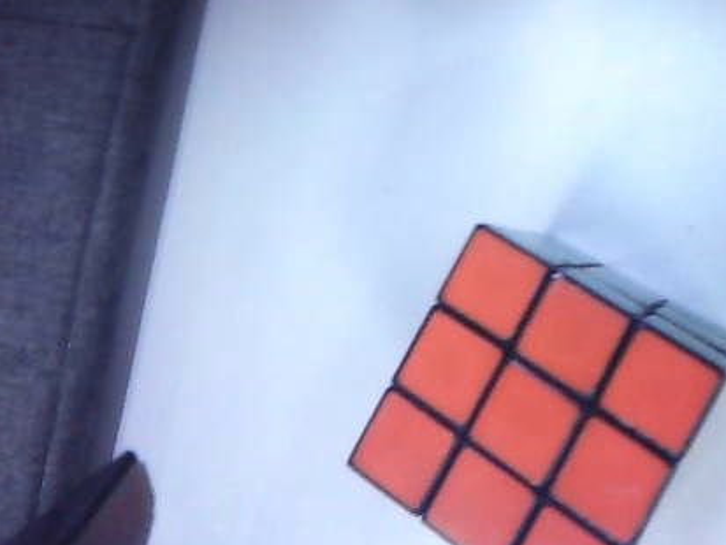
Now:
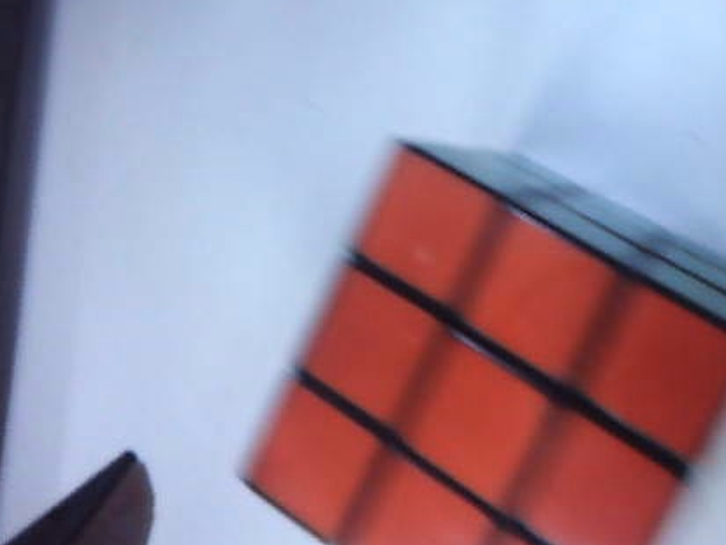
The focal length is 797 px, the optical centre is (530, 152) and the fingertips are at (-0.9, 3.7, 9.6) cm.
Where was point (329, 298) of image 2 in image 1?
[421, 333]
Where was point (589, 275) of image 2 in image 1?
[610, 323]
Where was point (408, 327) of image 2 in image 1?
[478, 355]
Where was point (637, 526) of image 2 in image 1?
[640, 503]
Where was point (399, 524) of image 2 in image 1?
[465, 498]
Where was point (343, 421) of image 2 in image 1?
[426, 420]
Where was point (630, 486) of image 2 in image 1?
[636, 473]
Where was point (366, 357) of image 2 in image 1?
[445, 376]
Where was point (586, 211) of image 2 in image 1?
[607, 280]
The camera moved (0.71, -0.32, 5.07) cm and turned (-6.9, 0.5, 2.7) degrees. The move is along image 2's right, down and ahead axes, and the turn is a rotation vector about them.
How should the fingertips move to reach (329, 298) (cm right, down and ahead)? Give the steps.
Same point in image 1: (421, 333)
Lens distortion: small
Without the rotation = (421, 333) rotated by (6.9, -0.5, -2.7) degrees = (422, 239)
Disparity in x = 422 - 329 = 93 px
Pixels from centre = 422 - 530 = -108 px
Depth = (focal length * move right - pixels from centre * move ahead) / disparity = (797 * 0.71 - (-108) * 5.07) / 93 = (565.87 - (-547.56)) / 93 = 1113.43 / 93 = 12.0 cm
Right of the camera = (x - centre x) * depth / focal length = (329 - 530) * 12.0 / 797 = -3.0 cm
Down from the camera = (y - centre y) * depth / focal length = (298 - 152) * 12.0 / 797 = 2.2 cm
Offset = (right, down, depth) - fingertips = (-3.0, 2.2, 12.0) - (-0.9, 3.7, 9.6) = (-2.1, -1.5, 2.4) cm
Would closing now pinch that exact spot? no
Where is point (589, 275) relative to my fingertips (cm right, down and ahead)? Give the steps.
Same point in image 1: (610, 323)
Lens distortion: small
Without the rotation = (610, 323) rotated by (6.9, -0.5, -2.7) degrees = (607, 221)
Disparity in y = 221 - 275 = -54 px
Pixels from centre = 221 - 152 = 69 px
Depth = (focal length * move down - pixels from centre * move ahead) / disparity = (797 * (-0.32) - 69 * 5.07) / (-54) = (-255.04 - 349.83) / (-54) = -604.87 / (-54) = 11.2 cm
Right of the camera = (x - centre x) * depth / focal length = (589 - 530) * 11.2 / 797 = 0.8 cm
Down from the camera = (y - centre y) * depth / focal length = (275 - 152) * 11.2 / 797 = 1.7 cm
Offset = (right, down, depth) - fingertips = (0.8, 1.7, 11.2) - (-0.9, 3.7, 9.6) = (1.7, -2.0, 1.6) cm
Would closing now pinch that exact spot? no
